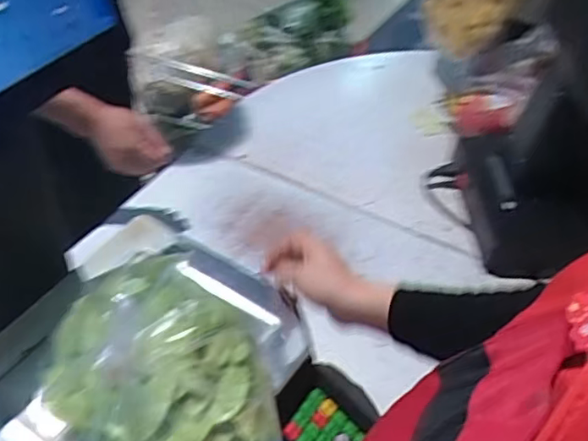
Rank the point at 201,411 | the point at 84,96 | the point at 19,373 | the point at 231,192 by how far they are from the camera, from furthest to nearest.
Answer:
the point at 231,192 > the point at 84,96 > the point at 19,373 > the point at 201,411

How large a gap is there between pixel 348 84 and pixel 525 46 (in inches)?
12.40

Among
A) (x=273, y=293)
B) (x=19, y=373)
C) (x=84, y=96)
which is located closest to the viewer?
(x=19, y=373)

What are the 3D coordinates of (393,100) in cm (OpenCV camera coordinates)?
(18.6, -23.3, 125.5)

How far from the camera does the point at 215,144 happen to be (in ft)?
3.622

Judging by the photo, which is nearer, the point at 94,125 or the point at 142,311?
the point at 142,311

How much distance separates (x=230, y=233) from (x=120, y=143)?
0.229 meters

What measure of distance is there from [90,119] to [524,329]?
70.1 cm

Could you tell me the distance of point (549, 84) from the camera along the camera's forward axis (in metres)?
0.848

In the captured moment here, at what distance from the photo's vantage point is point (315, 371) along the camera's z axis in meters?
0.749

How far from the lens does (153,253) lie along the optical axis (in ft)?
2.276

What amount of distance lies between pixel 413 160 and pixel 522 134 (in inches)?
7.38

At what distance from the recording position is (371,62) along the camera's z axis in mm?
1296

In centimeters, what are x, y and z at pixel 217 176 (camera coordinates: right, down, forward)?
(-14.2, -7.8, 104.2)

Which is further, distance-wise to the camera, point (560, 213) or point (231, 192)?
point (231, 192)

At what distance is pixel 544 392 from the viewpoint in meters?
0.274

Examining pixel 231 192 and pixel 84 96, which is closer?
pixel 84 96

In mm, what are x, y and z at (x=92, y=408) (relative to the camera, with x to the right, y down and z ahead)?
(-183, 171, 485)

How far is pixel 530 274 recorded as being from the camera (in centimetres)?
88.6

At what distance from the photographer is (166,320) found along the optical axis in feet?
1.700

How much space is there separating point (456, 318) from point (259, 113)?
0.695m

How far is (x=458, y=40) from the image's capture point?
3.638 ft

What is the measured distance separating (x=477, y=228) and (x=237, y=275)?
0.406 meters
